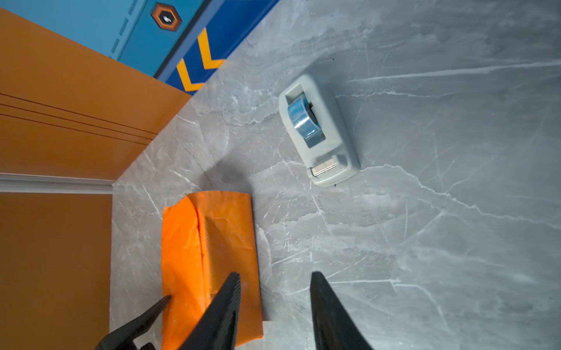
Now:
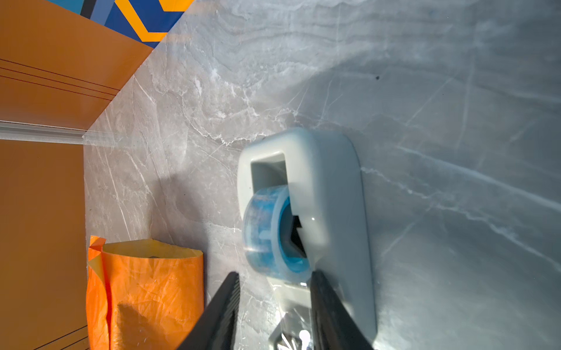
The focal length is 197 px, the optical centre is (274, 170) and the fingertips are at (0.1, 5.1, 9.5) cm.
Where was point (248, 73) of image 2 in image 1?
[269, 80]
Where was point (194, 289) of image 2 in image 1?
[248, 218]
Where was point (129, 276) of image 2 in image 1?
[209, 200]
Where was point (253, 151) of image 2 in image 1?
[285, 90]
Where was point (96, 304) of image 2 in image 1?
[183, 232]
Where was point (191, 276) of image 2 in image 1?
[245, 206]
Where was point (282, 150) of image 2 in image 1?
[299, 82]
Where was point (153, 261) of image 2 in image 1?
[222, 192]
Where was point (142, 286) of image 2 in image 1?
[218, 207]
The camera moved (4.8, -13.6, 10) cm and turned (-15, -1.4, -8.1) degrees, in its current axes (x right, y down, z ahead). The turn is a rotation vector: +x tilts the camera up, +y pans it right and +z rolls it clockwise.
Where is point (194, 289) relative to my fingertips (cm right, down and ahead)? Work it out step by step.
Match in image 1: (248, 218)
Lens distortion: small
Without the rotation = (248, 218) rotated by (15, 1.4, 8.1) degrees = (251, 162)
Disparity in y = 162 - 289 = -127 px
Pixels from centre = 162 - 170 = -8 px
Depth = (focal length * move down - pixels from centre * move ahead) / disparity = (197 * (-13.6) - (-8) * 10) / (-127) = (-2679.2 - (-80)) / (-127) = -2599.2 / (-127) = 20.5 cm
Right of the camera: about -8.3 cm
Down from the camera: about 11.5 cm
From the fingertips = (right, down, depth) - fingertips = (-8.3, 11.5, 20.5) - (0.1, 5.1, 9.5) = (-8.4, 6.4, 11.0) cm
Between the fingers? no
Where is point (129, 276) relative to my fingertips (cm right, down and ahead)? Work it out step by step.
Match in image 1: (209, 200)
Lens distortion: small
Without the rotation = (209, 200) rotated by (15, 1.4, 8.1) degrees = (214, 139)
Disparity in y = 139 - 276 = -137 px
Pixels from centre = 139 - 170 = -31 px
Depth = (focal length * move down - pixels from centre * move ahead) / disparity = (197 * (-13.6) - (-31) * 10) / (-137) = (-2679.2 - (-310)) / (-137) = -2369.2 / (-137) = 17.3 cm
Right of the camera: about -12.8 cm
Down from the camera: about 8.7 cm
From the fingertips = (right, down, depth) - fingertips = (-12.8, 8.7, 17.3) - (0.1, 5.1, 9.5) = (-12.9, 3.6, 7.8) cm
Between the fingers? no
